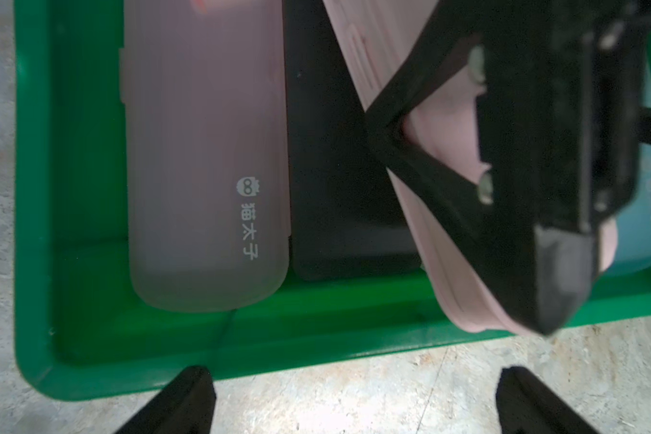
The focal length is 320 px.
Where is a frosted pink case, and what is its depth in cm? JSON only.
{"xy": [204, 131], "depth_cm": 15.9}
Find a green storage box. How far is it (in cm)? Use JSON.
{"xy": [249, 356], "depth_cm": 12.2}
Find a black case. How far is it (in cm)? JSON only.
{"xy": [333, 180], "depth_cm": 16.5}
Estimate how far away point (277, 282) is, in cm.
16.1
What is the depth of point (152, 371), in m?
0.12
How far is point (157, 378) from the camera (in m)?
0.12
